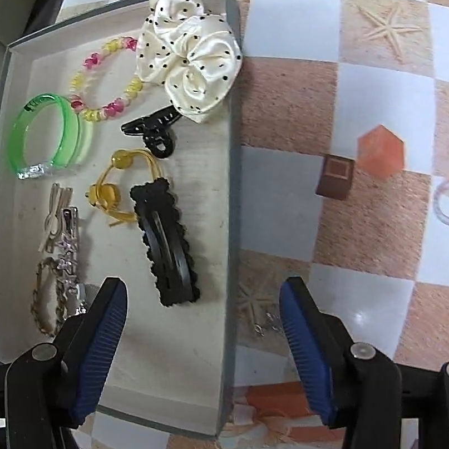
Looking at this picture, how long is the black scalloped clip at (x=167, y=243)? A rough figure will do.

3 in

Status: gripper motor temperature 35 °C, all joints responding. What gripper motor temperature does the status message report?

35 °C

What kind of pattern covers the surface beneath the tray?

The surface has a checked pattern of pale and brownish squares, some with starfish pictures.

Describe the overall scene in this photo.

A shallow, light-coloured tray holds an assortment of hair accessories and bracelets. It sits on a patterned surface, with a few small items or printed designs visible to its right. Two dark gripper fingers with blue pads reach in from the bottom of the view.

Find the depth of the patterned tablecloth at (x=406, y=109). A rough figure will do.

7 in

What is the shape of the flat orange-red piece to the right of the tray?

It is roughly hexagonal.

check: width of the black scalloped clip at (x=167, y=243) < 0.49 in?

no

